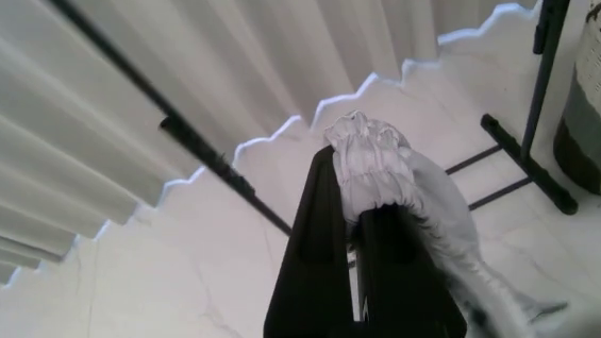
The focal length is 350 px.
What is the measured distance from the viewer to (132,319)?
1322 millimetres

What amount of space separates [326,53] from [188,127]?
2.659 feet

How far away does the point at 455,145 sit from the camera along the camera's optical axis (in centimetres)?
117.4

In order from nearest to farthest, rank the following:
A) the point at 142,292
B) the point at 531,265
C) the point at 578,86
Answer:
the point at 578,86 → the point at 531,265 → the point at 142,292

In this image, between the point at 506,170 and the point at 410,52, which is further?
the point at 410,52

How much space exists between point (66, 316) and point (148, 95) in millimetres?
1355

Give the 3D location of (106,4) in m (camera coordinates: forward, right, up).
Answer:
(0.981, -0.549, 0.468)

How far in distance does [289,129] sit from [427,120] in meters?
0.579

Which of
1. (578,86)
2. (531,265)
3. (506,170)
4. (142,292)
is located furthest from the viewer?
(142,292)

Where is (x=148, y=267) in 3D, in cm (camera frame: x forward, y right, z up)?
(142.6, -61.9, -40.3)

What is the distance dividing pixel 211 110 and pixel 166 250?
1.993ft

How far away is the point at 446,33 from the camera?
1393 millimetres

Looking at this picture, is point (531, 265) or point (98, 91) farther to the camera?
point (98, 91)

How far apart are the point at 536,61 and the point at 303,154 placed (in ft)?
3.094

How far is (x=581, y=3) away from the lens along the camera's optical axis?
127.6 centimetres

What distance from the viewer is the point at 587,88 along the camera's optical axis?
709 mm

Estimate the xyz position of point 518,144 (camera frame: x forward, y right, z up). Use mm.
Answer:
(1061, 697, 80)

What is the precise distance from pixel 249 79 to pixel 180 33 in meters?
0.296

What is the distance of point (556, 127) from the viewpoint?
1.056 meters

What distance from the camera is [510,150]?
1.062 meters

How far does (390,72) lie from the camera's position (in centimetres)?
139.4

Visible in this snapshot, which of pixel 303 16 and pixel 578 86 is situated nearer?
pixel 578 86

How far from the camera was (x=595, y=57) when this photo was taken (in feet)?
2.178
